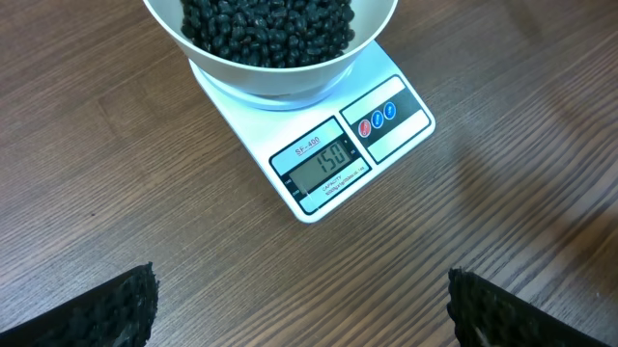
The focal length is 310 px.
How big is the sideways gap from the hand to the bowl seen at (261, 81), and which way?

2.9 cm left

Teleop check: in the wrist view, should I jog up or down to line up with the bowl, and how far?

4.0 cm up

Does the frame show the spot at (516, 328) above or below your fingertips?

Below

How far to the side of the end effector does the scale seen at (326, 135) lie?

1.4 cm right

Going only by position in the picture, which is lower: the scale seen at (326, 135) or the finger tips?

The finger tips

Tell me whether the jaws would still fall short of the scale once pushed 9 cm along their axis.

Yes

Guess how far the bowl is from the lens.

18.8 cm

